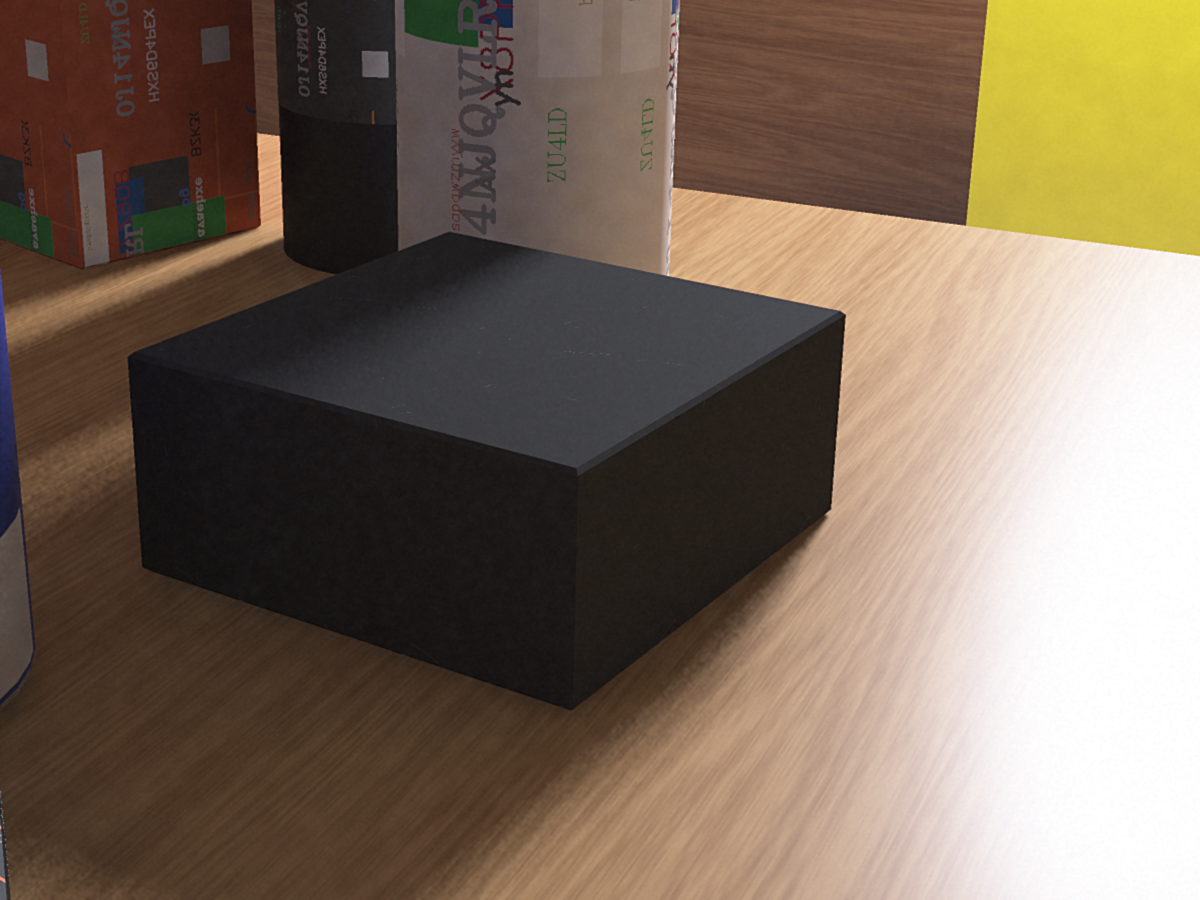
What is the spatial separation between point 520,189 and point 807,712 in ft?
0.530

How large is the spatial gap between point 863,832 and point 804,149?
309.8cm

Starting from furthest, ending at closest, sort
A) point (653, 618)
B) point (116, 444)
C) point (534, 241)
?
1. point (534, 241)
2. point (116, 444)
3. point (653, 618)

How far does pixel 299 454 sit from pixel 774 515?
88 mm

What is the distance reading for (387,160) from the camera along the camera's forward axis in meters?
0.494

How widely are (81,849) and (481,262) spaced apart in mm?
154

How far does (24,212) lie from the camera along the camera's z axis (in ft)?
1.696

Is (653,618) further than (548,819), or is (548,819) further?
(653,618)

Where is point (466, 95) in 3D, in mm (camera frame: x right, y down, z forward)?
(-28, -75, 421)

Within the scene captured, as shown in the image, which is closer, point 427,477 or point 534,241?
point 427,477

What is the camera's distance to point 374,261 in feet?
1.253

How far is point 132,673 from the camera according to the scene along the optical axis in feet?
1.024

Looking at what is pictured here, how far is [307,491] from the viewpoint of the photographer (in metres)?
0.319

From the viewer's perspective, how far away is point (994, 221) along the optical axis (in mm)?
2239

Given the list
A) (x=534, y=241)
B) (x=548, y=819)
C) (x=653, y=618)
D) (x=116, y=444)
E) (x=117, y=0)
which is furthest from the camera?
(x=117, y=0)

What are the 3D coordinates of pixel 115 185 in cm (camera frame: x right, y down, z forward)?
(-12.4, -6.8, 50.7)

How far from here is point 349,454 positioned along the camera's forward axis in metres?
0.311

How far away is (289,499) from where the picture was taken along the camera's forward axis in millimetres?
321

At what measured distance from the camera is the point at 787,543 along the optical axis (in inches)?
14.30

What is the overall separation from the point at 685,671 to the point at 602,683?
0.015 meters

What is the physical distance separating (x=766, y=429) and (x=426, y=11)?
0.447 feet

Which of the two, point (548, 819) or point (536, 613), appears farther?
point (536, 613)

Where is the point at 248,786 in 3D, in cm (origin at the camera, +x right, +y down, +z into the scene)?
(-5.0, 4.8, 28.2)
